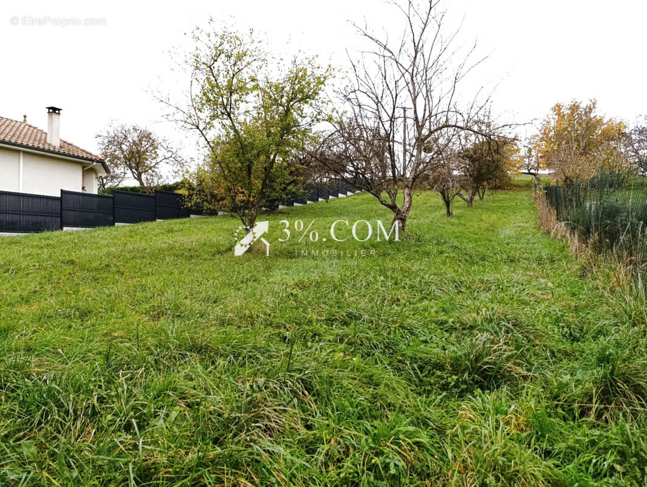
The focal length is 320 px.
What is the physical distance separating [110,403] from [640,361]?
3840 millimetres

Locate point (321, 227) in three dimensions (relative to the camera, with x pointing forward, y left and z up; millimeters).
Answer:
(10828, 51, 544)

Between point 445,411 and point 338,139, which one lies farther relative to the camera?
point 338,139

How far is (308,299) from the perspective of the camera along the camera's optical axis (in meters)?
4.24

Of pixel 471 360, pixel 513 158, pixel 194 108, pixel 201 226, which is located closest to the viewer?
pixel 471 360

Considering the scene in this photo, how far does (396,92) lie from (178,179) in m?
16.8

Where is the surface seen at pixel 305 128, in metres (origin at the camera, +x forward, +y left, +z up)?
(7.31, 0.41, 2.62)

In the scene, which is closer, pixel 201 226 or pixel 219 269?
pixel 219 269

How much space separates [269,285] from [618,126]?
91.1ft

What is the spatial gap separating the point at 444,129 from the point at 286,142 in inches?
193

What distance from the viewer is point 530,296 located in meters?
4.28

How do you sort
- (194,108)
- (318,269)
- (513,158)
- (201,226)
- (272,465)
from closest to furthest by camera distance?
(272,465) → (318,269) → (194,108) → (201,226) → (513,158)

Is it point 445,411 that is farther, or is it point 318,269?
point 318,269

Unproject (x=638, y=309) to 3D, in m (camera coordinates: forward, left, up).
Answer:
(3.39, -3.33, -0.70)

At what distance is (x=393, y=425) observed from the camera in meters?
2.04

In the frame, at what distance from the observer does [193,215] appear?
17750 millimetres

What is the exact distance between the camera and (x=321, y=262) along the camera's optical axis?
627 cm

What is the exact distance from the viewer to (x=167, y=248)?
7902 millimetres

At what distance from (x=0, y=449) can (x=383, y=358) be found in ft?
8.49

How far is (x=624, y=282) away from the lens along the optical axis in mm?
4023

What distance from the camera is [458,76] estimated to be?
796 cm

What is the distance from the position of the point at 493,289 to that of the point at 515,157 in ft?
60.1

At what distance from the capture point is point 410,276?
527cm
